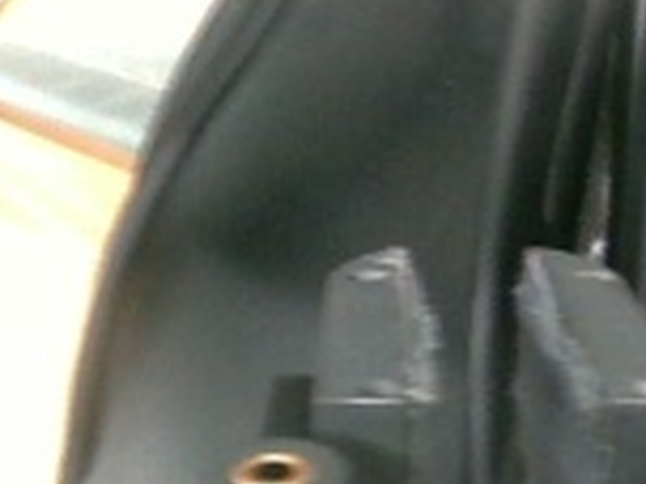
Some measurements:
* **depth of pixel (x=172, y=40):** 33.0 cm
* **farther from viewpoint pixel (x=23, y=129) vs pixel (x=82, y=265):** Pixel (x=23, y=129)
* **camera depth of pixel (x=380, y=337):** 8.8 cm
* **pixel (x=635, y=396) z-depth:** 7.5 cm
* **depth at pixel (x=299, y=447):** 7.6 cm
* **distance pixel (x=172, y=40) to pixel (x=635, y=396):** 28.0 cm
